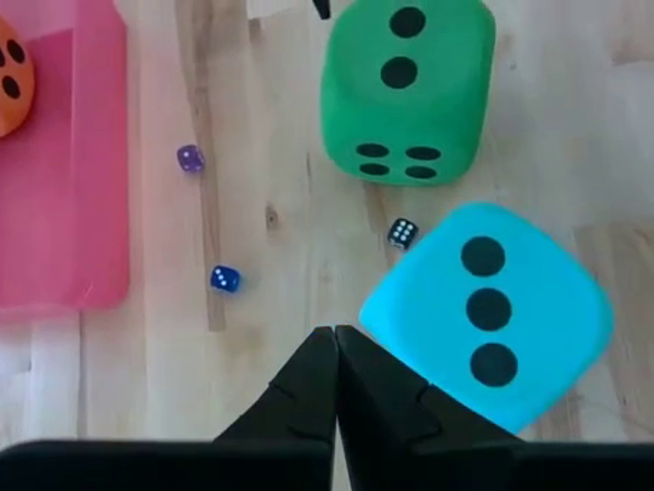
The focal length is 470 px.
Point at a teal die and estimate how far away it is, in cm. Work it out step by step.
Position in the image: (488, 311)
Edges: (414, 248), (574, 381)
Size in the image = √((574 − 414)² + (381 − 248)²) = 208 px
Real size ≈ 7.7 cm
Distance from the camera = focal length × real size ÷ size in the image = 470 × 7.7 ÷ 208 = 17.4 cm
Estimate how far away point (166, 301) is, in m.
0.302
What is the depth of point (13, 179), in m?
0.353
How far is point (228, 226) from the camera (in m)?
0.303
